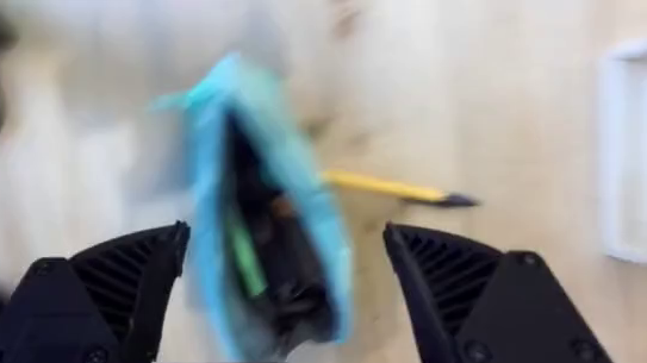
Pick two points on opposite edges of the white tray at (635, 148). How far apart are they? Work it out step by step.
True size ≈ 18.7 cm
Edges: (627, 43), (627, 261)
Size in the image = 261 - 43 = 218 px
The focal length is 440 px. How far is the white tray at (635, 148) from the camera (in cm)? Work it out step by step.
Distance = focal length * true size / size in the image = 440 * 18.7 / 218 = 37.7 cm
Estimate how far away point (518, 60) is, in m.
0.37
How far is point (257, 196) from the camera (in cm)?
35.2
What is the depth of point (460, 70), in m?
0.37
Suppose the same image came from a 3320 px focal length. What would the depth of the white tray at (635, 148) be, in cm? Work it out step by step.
Distance = focal length * true size / size in the image = 3320 * 18.7 / 218 = 284.8 cm
